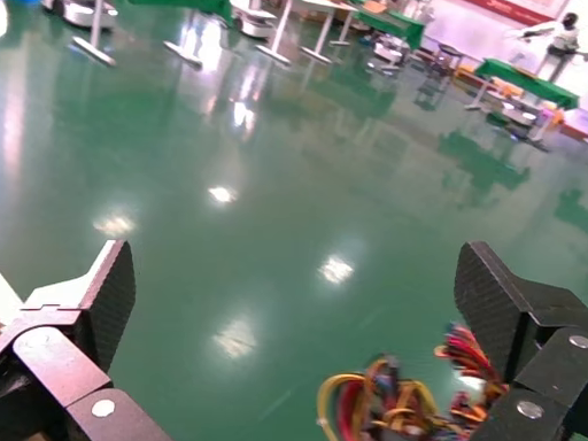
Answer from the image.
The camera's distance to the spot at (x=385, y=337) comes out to 2.08 m.
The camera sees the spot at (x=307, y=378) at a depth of 1.77 m.
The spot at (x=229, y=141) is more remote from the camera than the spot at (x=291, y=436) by 1.69 m.
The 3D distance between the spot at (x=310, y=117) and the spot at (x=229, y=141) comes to 1.06 m.
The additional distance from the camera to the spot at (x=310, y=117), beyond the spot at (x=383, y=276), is 1.60 m.
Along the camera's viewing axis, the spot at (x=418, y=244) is 2.86 m out.
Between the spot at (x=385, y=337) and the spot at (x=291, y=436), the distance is 0.69 m.
